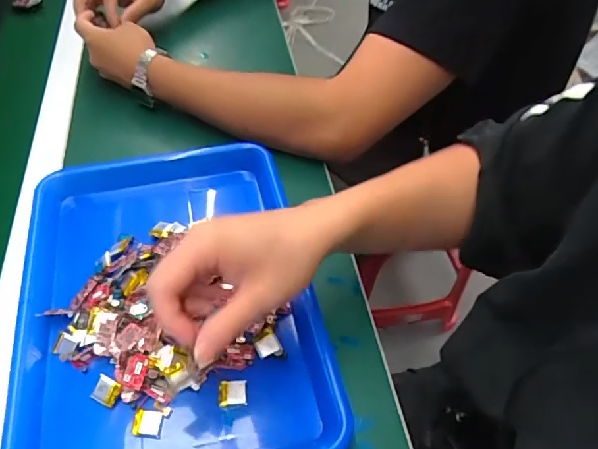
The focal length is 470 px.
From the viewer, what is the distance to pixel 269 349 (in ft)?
1.235

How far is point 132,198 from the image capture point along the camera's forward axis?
49.4cm

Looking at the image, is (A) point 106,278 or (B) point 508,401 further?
(A) point 106,278

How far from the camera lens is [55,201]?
1.512 feet

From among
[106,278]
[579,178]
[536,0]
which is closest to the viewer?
[579,178]

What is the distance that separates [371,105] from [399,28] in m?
0.079

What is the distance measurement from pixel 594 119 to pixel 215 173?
1.091 ft

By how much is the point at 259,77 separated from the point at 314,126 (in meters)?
0.081

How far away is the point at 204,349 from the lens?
0.900 ft

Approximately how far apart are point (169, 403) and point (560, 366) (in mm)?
263

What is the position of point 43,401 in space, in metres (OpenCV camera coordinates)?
(-0.203, 0.141, 0.341)

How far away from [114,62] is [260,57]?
0.398 metres

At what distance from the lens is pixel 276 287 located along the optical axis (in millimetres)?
286

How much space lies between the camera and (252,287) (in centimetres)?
28.1

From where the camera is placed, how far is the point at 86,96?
1.922 ft

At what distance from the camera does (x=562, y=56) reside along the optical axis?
659 mm

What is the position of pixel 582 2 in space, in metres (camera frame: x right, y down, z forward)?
(0.318, -0.250, 0.594)

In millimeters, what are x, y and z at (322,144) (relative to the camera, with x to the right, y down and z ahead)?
(23, -84, 512)

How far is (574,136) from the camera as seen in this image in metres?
0.317

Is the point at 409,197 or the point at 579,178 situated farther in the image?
the point at 409,197

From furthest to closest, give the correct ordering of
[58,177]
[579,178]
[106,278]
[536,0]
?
[536,0], [58,177], [106,278], [579,178]

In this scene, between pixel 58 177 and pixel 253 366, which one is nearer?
pixel 253 366

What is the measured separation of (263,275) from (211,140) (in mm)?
322
